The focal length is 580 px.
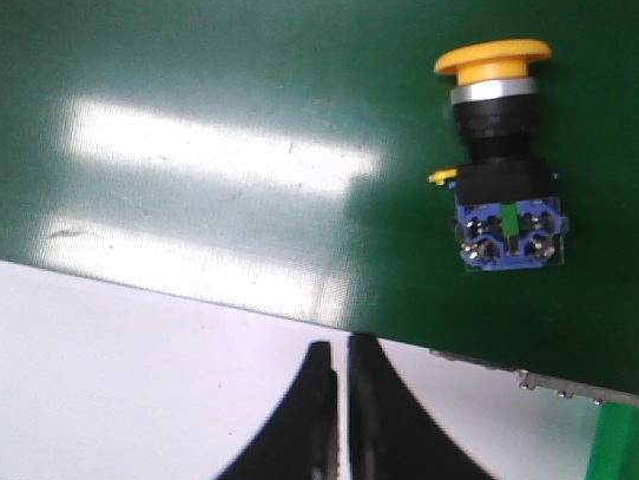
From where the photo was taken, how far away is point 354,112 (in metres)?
0.225

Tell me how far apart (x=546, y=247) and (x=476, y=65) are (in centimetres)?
6.7

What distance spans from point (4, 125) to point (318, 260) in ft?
0.463

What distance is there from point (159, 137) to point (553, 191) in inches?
6.12

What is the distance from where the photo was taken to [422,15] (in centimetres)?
21.9

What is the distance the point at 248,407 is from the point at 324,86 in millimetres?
180

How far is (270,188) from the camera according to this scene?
0.760 ft

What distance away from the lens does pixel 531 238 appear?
197 millimetres

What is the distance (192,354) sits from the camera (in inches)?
12.55

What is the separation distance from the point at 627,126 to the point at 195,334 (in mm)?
229

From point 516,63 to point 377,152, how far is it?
0.059 m

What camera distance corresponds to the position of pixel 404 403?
0.284ft

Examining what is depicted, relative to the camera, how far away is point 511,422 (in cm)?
29.8

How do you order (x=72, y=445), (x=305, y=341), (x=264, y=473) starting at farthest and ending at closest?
(x=72, y=445) > (x=305, y=341) > (x=264, y=473)

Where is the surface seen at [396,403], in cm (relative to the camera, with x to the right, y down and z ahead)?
(1.1, 2.4, 8.7)

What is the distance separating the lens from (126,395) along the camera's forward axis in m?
0.325

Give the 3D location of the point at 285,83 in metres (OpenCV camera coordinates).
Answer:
(-0.013, -0.062, 0.227)

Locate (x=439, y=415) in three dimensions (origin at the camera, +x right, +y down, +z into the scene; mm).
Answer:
(62, 91, 304)

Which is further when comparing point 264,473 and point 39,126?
point 39,126

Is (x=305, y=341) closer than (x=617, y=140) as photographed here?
No

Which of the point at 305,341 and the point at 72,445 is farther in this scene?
the point at 72,445

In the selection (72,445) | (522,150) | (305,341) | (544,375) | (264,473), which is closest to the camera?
(264,473)

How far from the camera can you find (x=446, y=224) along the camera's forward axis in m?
0.223
